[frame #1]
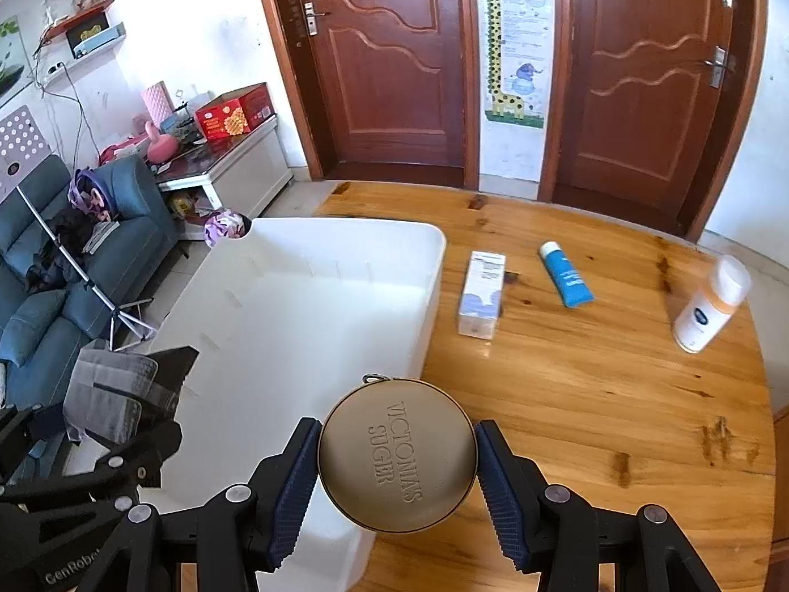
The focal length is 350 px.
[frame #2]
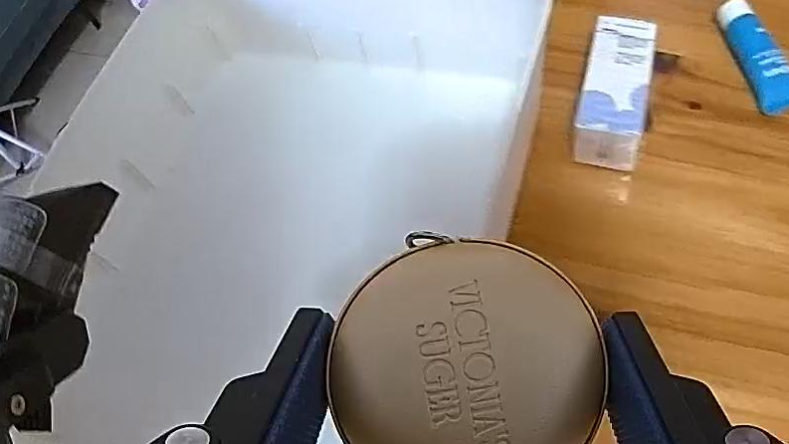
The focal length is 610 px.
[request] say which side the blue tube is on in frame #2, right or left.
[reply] Right
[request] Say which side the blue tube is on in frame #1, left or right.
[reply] Right
